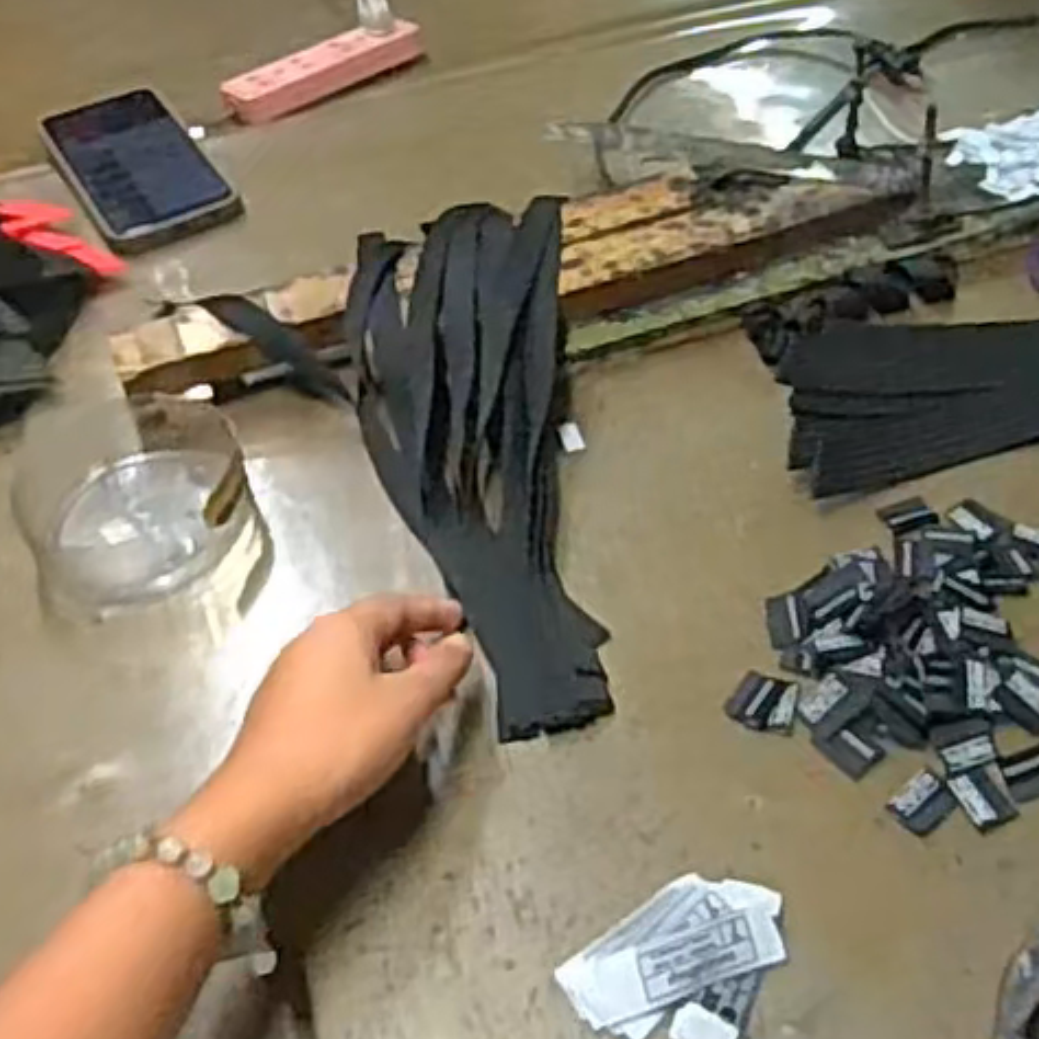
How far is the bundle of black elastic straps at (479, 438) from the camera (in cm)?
62.4
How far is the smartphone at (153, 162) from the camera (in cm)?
82.8
